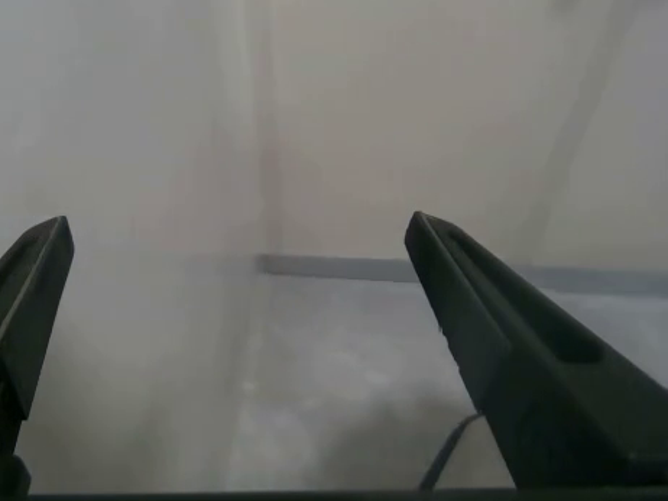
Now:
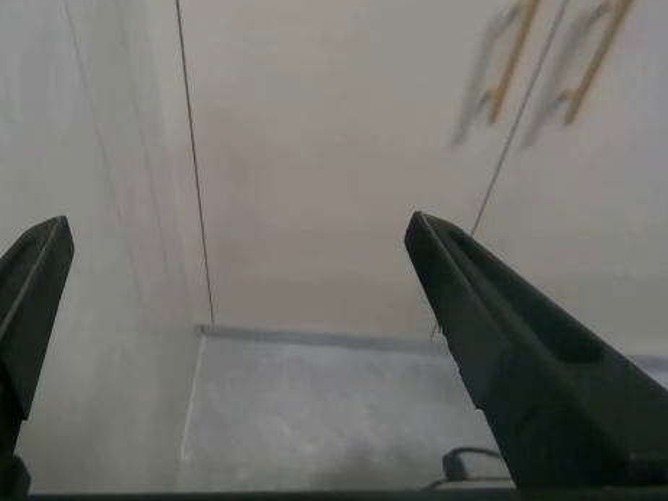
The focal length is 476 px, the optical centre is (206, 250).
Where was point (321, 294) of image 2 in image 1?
[396, 212]
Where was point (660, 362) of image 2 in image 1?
out of view
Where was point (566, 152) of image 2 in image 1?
out of view
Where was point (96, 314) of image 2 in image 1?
[168, 164]
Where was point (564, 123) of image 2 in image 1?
out of view
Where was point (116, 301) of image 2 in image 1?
[187, 165]
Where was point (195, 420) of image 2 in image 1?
[259, 351]
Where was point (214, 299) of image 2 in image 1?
[280, 221]
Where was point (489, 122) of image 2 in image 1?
out of view
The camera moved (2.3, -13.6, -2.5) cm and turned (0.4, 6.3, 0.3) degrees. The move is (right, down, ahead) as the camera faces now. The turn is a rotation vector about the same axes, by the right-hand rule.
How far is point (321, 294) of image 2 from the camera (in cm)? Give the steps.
In image 1: (396, 212)
Lens distortion: small
Without the rotation = (396, 212) rotated by (-0.4, -6.3, -0.3) degrees = (337, 216)
Parallax in y = 216 - 294 = -78 px
Pixels from centre = 216 - 250 = -34 px
Depth = (focal length · move down - pixels from centre · move ahead) / parallax = (476 · (-13.6) - (-34) · (-2.5)) / (-78) = (-6473.6 - 85) / (-78) = -6558.6 / (-78) = 84.1 cm
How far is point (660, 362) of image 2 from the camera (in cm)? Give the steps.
In image 1: out of view, so can't triangulate
Estimated depth ≈ 88.4 cm
